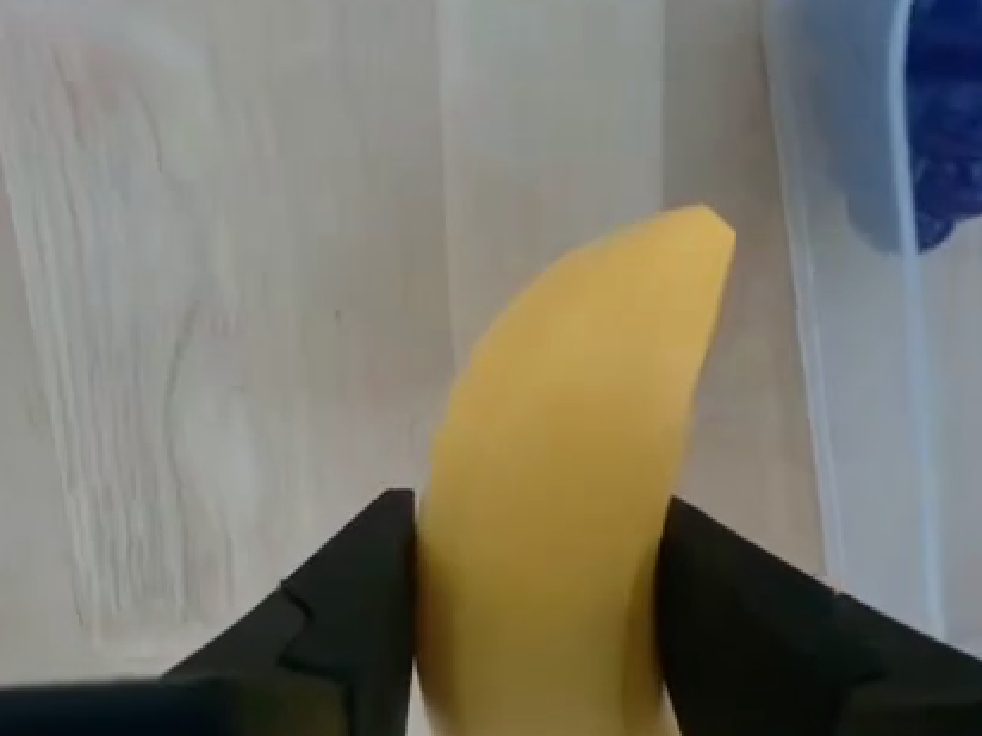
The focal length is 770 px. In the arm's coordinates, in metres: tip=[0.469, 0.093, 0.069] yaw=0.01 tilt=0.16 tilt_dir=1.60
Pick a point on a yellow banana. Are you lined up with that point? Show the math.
Yellow banana: pixel (570, 491)
Where the gripper would land: (547, 537)
Gap right in the picture: about 0.001 m
Gap up in the picture: about 0.013 m
Picture right, in the arm's axes = (cos(yaw), sin(yaw)) = (cos(0.01), sin(0.01)) = (1.000, 0.010)
Picture up, in the arm's axes = (-sin(yaw), cos(yaw)) = (-0.010, 1.000)
Move = gap right * picture right + gap up * picture up = 0.001 * (1.000, 0.010) + 0.013 * (-0.010, 1.000) = (0.001, 0.013) m
Target = tip + move = (0.469, 0.093) + (0.001, 0.013) = (0.470, 0.106) m
Length of the move = sqrt(0.001^2 + 0.013^2) = 0.013 m
Lined up (within 0.02 m)? 0.013 < 0.02, so yes
